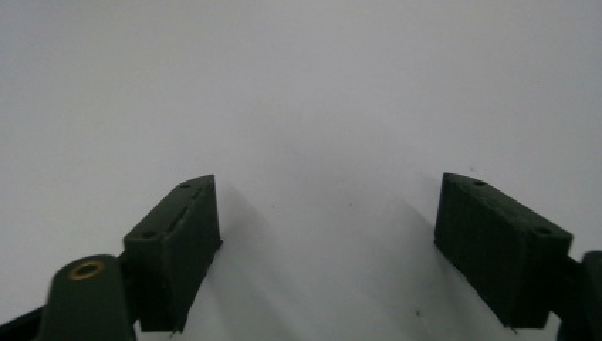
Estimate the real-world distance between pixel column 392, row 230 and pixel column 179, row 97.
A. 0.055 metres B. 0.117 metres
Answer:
B
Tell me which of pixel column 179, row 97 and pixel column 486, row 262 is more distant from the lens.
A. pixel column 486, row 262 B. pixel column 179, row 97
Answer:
B
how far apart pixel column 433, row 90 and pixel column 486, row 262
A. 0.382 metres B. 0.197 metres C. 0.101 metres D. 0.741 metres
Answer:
C
